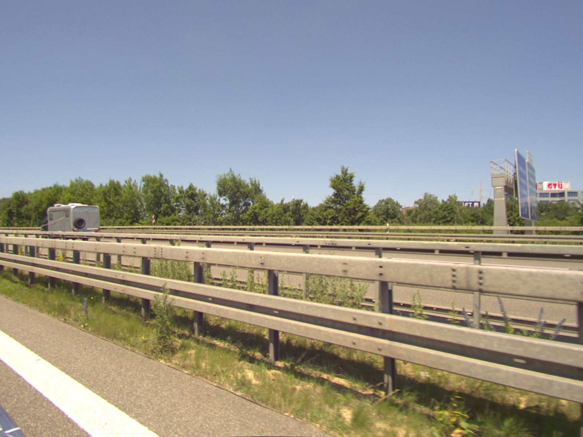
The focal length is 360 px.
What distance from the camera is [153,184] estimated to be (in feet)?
141

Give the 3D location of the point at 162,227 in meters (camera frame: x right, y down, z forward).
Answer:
(-13.59, 0.96, 37.53)

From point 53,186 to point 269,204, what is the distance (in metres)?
43.5

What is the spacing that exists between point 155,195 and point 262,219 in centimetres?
1680

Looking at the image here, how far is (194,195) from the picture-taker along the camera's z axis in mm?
40515

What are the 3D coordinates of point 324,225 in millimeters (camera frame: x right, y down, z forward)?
(2617, 602, 29818)

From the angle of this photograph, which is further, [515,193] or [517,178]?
[515,193]

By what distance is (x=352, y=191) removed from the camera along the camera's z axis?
2861 cm

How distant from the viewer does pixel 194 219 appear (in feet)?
129

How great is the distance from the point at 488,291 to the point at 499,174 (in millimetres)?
25775

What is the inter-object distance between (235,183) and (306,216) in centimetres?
826

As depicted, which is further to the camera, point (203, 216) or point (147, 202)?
point (147, 202)

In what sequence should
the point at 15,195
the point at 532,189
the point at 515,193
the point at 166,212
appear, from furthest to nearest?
the point at 15,195 → the point at 166,212 → the point at 532,189 → the point at 515,193

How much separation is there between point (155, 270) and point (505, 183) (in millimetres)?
22853

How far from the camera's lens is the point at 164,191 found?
4306 centimetres

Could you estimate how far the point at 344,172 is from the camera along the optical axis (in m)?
28.6

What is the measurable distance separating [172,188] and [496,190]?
34.1 m

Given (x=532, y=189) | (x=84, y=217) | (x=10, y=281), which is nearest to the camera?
(x=10, y=281)

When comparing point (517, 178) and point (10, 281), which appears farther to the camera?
point (517, 178)

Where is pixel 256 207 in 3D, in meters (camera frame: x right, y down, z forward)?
(-3.23, -1.03, 33.12)

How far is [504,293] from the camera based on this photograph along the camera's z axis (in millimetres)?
2551

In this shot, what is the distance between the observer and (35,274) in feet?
33.0

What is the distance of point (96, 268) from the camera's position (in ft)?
38.8
